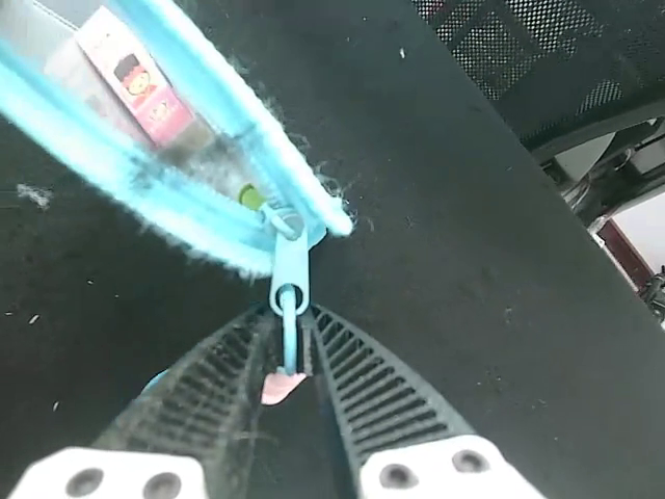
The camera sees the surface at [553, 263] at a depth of 380 millimeters.
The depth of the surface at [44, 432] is 204 millimeters.
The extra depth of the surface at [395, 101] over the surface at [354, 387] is 281 millimeters.
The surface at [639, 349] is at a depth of 379 millimeters.
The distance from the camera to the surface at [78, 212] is 247 millimeters.
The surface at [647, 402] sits 359 millimeters from the camera.
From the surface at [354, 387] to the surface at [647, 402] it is 362 millimeters.
